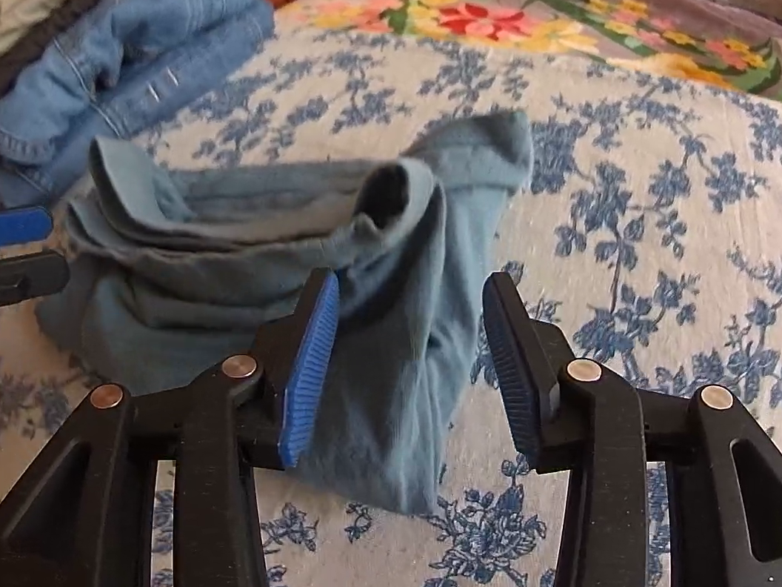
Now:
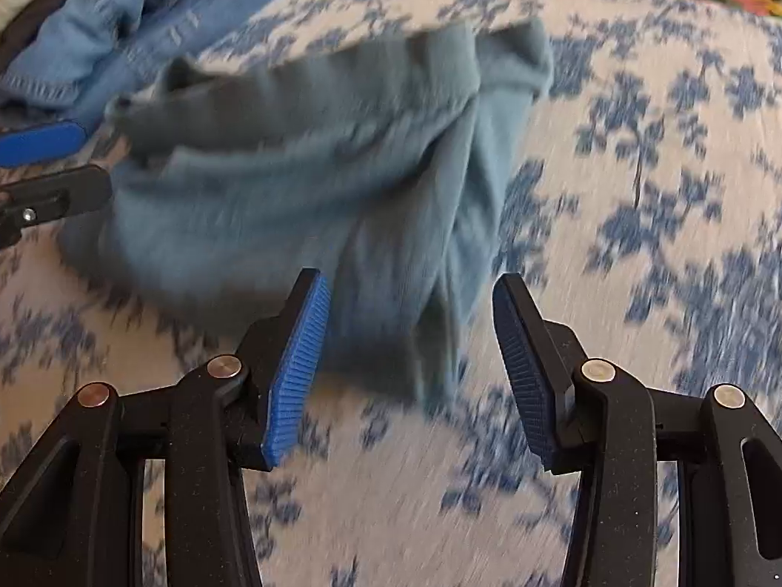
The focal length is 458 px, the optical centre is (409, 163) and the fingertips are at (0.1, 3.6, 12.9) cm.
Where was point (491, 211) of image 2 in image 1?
[469, 324]
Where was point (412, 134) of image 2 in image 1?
[390, 242]
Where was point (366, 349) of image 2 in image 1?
[352, 457]
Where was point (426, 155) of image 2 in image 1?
[404, 265]
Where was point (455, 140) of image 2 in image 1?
[432, 245]
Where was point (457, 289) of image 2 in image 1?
[437, 399]
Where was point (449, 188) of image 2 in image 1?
[425, 294]
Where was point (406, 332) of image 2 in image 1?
[388, 438]
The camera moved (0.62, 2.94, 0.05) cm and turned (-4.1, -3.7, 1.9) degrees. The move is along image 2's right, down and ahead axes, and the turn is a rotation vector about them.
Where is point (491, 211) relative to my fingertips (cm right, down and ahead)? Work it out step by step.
Same point in image 1: (469, 324)
Lens distortion: too large to triangulate
Estimated depth ≈ 16.3 cm
Right of the camera = (x - centre x) * depth / focal length = (491 - 409) * 16.3 / 458 = 2.9 cm
Down from the camera = (y - centre y) * depth / focal length = (211 - 163) * 16.3 / 458 = 1.7 cm
Offset = (right, down, depth) - fingertips = (2.9, 1.7, 16.3) - (0.1, 3.6, 12.9) = (2.8, -1.9, 3.4) cm
Would closing now pinch that exact spot? no
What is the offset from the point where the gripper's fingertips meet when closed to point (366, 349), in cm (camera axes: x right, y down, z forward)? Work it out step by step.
Same point in image 1: (352, 457)
Lens distortion: too large to triangulate
Estimated depth ≈ 13.3 cm
Right of the camera ≈ -1.3 cm
Down from the camera ≈ 5.7 cm
Offset = (right, down, depth) - fingertips = (-1.3, 5.7, 13.3) - (0.1, 3.6, 12.9) = (-1.4, 2.1, 0.4) cm
Would closing now pinch that exact spot? no
